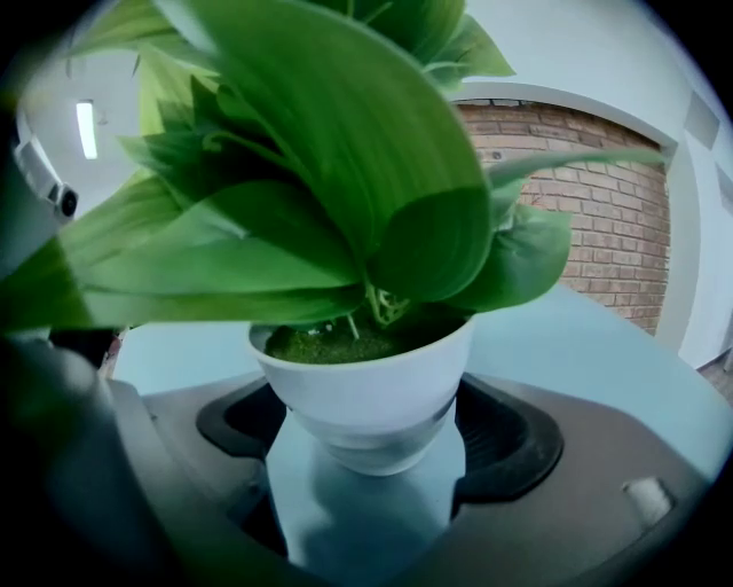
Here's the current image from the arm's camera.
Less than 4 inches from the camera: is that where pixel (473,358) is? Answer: no
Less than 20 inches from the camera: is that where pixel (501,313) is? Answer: yes
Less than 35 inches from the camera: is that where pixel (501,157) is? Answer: yes
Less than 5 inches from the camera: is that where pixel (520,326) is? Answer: no
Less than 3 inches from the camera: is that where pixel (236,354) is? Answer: no
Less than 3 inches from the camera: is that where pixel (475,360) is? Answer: no
